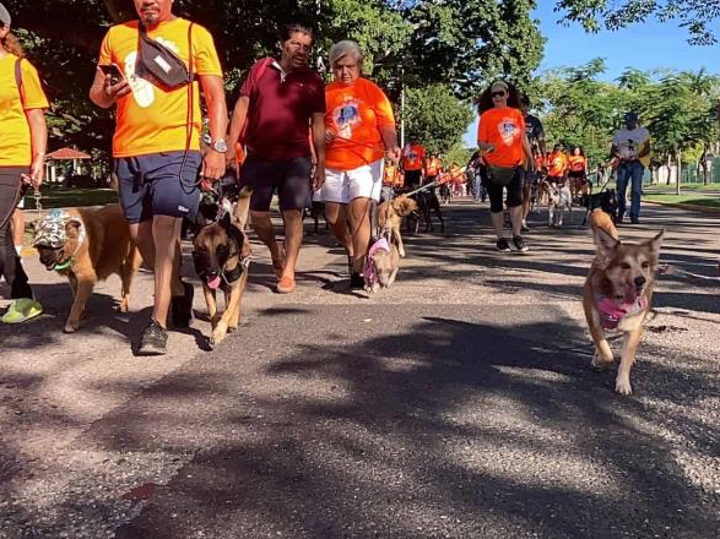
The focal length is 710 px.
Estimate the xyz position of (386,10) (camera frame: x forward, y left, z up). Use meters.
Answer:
(23.96, -0.91, 8.71)

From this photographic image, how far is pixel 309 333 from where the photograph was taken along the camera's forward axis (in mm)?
4769

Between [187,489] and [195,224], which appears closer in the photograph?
[187,489]

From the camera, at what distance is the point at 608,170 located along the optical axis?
15637mm

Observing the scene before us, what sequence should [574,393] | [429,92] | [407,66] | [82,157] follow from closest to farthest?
[574,393] < [407,66] < [429,92] < [82,157]

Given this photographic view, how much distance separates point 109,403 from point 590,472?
2.16 meters

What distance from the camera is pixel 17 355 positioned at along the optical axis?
13.9ft

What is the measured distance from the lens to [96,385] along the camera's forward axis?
366cm

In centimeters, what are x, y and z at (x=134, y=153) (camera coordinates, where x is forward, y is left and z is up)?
(435, 137, 70)

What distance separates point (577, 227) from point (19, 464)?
504 inches

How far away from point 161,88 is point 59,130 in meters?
46.7

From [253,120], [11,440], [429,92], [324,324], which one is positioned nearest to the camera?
[11,440]

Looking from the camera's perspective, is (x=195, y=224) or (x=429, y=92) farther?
(x=429, y=92)

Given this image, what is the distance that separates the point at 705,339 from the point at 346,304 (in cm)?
269

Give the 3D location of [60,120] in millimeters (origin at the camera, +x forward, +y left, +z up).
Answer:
(46231, 19214, 9573)

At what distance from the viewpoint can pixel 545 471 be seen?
2.54 metres

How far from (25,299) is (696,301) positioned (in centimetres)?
517

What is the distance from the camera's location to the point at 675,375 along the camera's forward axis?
12.2ft

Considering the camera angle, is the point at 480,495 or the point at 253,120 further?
the point at 253,120

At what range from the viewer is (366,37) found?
20.8 meters

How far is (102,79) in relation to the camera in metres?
4.30

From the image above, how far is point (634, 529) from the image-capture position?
211cm

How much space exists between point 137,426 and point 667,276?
5.61 meters
